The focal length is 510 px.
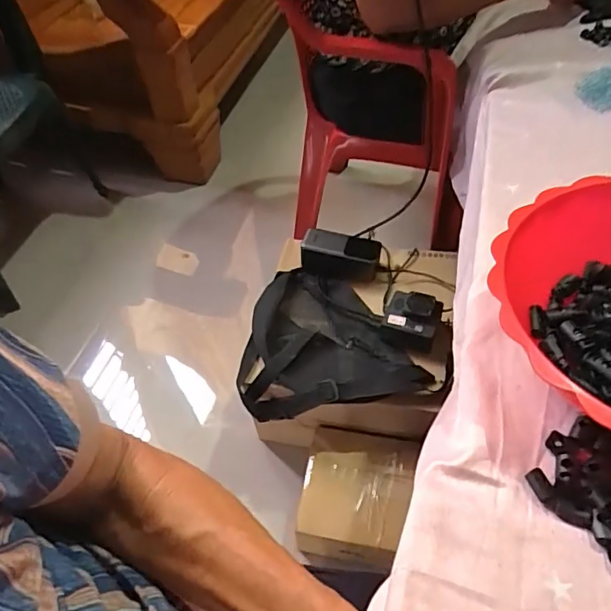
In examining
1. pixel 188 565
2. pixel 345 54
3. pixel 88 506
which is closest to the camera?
pixel 188 565

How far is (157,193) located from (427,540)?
124.2 cm

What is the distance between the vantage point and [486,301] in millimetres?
442

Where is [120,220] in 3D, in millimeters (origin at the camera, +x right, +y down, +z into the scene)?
(-535, -247, 1488)

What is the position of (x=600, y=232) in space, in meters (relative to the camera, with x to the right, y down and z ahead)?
(0.250, -0.062, 0.435)

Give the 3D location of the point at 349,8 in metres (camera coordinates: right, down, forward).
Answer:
(0.073, -0.495, 0.853)

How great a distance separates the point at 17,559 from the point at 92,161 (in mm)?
1307

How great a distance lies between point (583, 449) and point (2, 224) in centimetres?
141.5

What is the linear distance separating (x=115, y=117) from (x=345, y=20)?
648 mm

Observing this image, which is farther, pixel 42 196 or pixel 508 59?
pixel 42 196

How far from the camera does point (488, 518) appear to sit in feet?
1.062

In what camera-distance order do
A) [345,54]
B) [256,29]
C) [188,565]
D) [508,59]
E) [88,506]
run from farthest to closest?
[256,29] > [345,54] > [508,59] > [88,506] > [188,565]

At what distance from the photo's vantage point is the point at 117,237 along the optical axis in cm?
154.8

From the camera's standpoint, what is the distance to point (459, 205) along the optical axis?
89.0 cm

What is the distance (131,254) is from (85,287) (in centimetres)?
23.1

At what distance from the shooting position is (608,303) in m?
0.391

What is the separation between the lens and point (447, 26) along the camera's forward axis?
85.9 centimetres

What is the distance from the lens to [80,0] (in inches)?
48.65

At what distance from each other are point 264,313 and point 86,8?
94.9cm

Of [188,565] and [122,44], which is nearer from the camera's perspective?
[188,565]

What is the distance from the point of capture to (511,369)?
0.398 meters

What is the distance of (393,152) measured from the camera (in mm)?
959

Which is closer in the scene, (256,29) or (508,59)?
(508,59)
